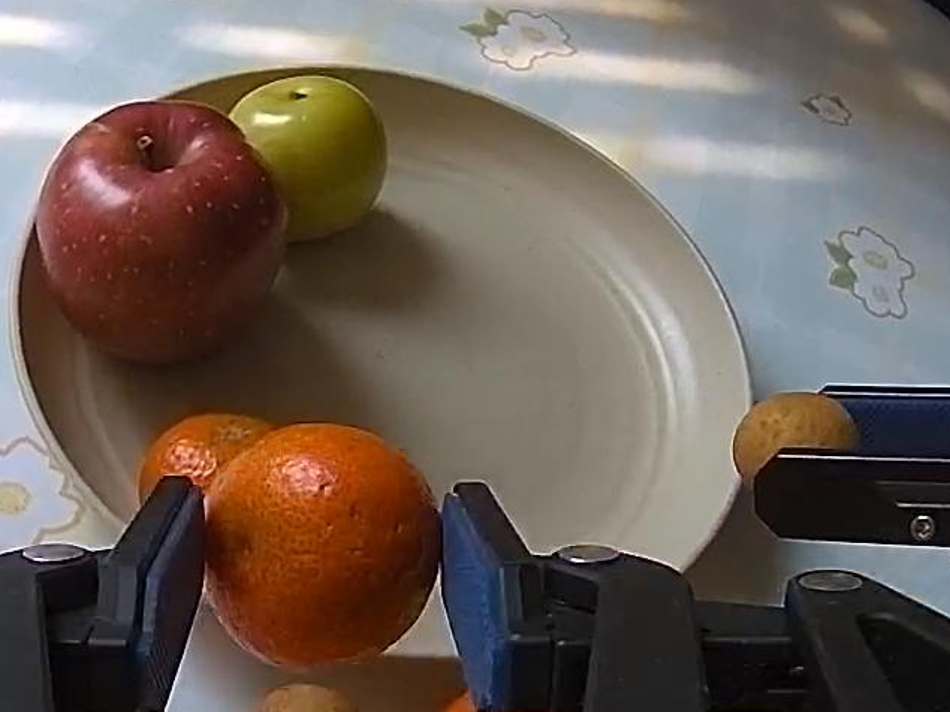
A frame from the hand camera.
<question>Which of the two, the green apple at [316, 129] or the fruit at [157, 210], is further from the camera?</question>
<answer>the green apple</answer>
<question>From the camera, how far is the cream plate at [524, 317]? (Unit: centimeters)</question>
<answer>~32.5 centimeters</answer>
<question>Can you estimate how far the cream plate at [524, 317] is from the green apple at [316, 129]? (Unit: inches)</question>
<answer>~3.3 inches</answer>
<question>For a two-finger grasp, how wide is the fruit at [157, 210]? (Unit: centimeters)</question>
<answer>~5.8 centimeters</answer>
